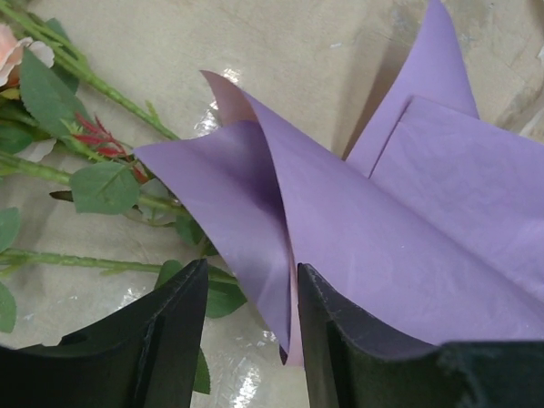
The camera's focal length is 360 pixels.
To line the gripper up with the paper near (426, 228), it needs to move 10.1 cm right.
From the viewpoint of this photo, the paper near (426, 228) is 21.2 cm away.
